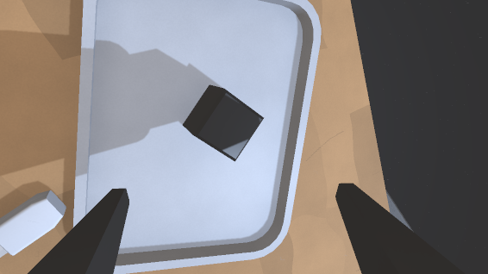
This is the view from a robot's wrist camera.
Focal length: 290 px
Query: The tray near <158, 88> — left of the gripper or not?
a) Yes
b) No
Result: a
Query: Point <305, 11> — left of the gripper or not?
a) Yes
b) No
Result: b
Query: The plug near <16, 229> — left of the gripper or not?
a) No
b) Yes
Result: b
